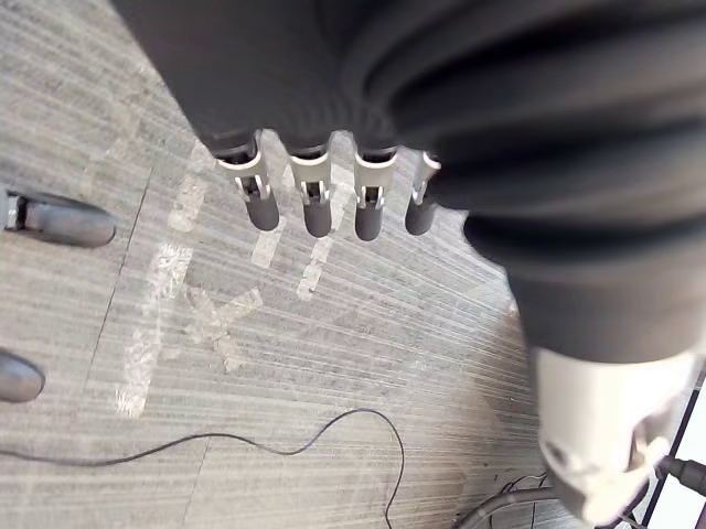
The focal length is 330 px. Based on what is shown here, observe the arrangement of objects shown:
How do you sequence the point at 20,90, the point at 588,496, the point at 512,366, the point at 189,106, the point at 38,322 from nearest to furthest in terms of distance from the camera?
the point at 189,106 → the point at 588,496 → the point at 20,90 → the point at 38,322 → the point at 512,366

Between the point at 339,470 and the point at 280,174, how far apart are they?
28.62 inches

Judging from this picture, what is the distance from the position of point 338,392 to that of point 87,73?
0.758 metres

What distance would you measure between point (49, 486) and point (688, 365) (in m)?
0.836

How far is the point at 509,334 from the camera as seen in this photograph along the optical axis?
1.175 m

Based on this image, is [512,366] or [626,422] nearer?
[626,422]

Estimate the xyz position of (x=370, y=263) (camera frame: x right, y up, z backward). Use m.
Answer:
(0.013, 0.022, -0.805)

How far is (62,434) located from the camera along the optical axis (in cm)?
54.6

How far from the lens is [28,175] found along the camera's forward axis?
1.595ft

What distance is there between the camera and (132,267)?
56.5 centimetres

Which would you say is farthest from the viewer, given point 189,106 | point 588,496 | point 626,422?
point 588,496

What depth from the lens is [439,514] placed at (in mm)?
1105

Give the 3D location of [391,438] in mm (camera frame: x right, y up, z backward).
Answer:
(72, -459, -928)

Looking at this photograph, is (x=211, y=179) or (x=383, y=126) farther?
(x=211, y=179)

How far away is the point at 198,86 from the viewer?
0.226 feet

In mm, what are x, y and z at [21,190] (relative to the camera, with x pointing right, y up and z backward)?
(-508, 122, -486)

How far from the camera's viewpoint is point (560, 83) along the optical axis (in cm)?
4.9

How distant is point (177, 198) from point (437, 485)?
110.6 cm

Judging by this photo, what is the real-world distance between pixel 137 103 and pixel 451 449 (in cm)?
120.4

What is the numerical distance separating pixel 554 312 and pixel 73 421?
29.45 inches

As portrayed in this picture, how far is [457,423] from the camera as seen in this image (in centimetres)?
108.7

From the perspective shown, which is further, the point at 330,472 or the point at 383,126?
the point at 330,472

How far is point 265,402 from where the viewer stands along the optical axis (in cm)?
71.5
